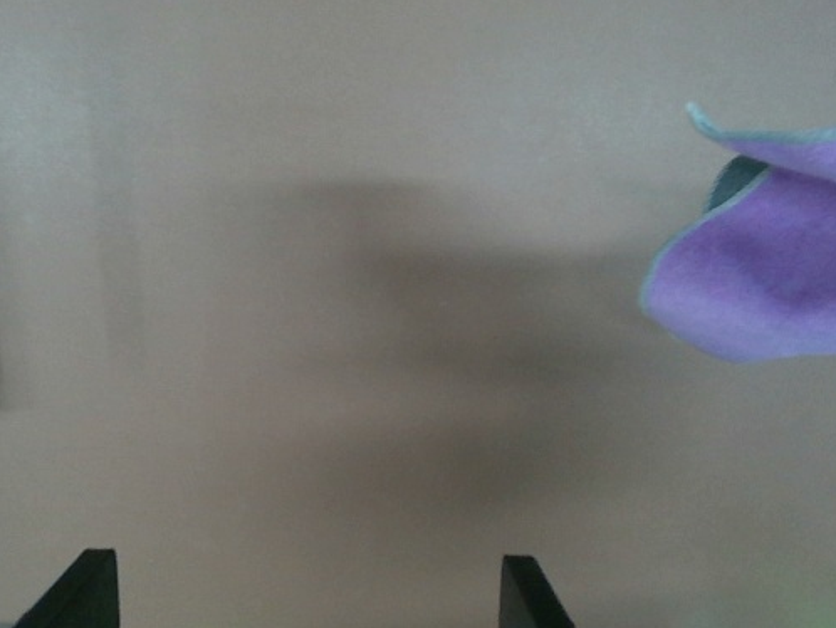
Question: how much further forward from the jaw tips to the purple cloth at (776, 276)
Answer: 14.7 cm

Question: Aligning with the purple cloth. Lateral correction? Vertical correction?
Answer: 21.0 cm right, 8.3 cm up

